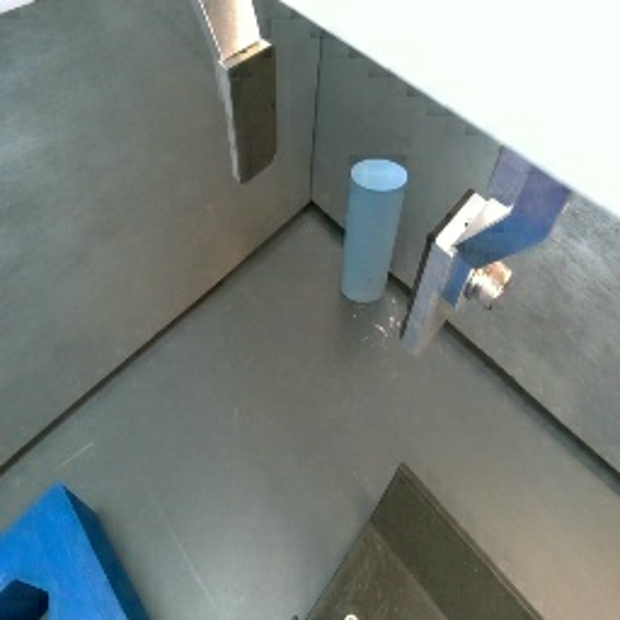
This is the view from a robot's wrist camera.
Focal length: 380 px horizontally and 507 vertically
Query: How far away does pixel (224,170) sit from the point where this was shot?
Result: about 14.0 in
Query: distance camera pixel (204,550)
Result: about 10.2 in
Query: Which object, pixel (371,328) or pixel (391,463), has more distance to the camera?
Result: pixel (371,328)
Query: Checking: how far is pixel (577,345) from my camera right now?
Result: about 11.3 in
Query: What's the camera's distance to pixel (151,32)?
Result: about 12.6 in
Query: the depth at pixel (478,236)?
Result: about 4.0 in
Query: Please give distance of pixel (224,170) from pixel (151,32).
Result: about 4.0 in
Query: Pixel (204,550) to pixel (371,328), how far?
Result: about 7.6 in
